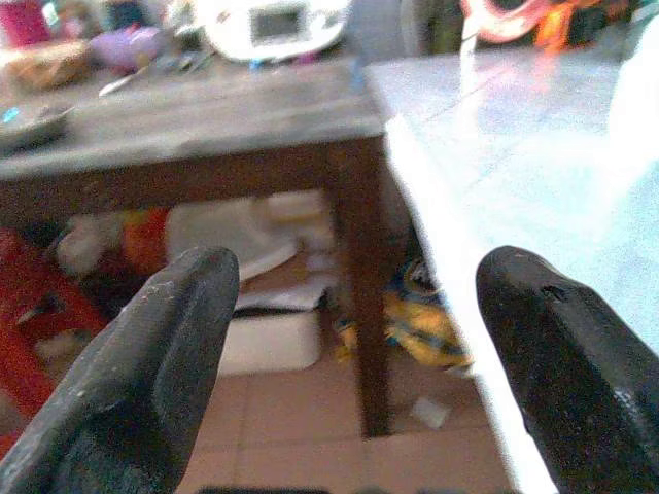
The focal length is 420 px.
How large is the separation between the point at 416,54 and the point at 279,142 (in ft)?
2.351

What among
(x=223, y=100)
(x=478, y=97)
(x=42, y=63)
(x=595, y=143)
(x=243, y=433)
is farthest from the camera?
(x=243, y=433)

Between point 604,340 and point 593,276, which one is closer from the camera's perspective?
point 604,340

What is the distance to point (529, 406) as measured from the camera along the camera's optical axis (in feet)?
0.260

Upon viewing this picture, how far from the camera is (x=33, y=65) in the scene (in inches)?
31.75

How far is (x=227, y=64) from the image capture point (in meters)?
0.883

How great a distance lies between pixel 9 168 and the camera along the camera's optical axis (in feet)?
1.639

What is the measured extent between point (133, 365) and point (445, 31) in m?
0.991

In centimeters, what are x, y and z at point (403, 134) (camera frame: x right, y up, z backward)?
(7.6, 12.2, -43.6)

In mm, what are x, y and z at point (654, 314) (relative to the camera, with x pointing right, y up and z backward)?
(145, -29, -184)

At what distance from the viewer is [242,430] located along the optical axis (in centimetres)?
97.1

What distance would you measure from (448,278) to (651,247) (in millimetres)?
112

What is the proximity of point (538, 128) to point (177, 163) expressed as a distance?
0.400 meters

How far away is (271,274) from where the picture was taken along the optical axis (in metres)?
0.993

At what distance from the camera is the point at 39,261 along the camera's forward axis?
877 mm

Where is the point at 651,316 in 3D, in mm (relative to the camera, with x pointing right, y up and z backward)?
(143, -29, -183)

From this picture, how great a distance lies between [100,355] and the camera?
61 millimetres

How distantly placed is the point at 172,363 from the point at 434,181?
29.4 centimetres

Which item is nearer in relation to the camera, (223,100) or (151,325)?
(151,325)

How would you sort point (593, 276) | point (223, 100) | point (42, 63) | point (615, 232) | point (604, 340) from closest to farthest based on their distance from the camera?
point (604, 340), point (593, 276), point (615, 232), point (223, 100), point (42, 63)

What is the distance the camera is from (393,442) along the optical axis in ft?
2.972

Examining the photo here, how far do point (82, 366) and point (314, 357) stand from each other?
3.503ft

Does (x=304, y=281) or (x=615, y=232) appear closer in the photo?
(x=615, y=232)
